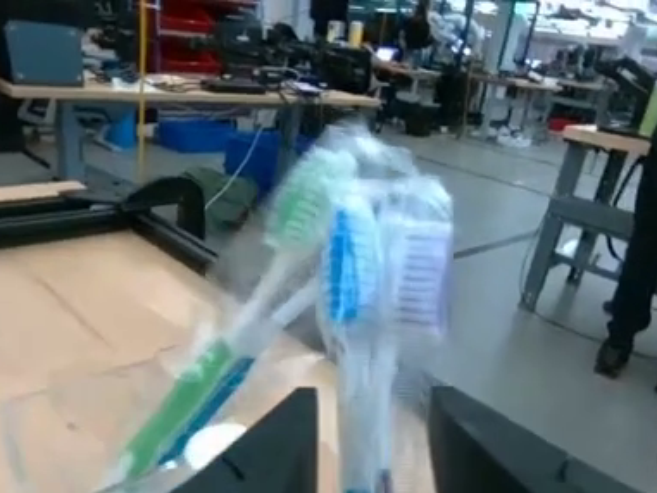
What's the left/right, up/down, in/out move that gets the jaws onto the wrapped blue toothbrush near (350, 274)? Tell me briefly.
0.1 inches left, 0.7 inches up and 1.4 inches forward.
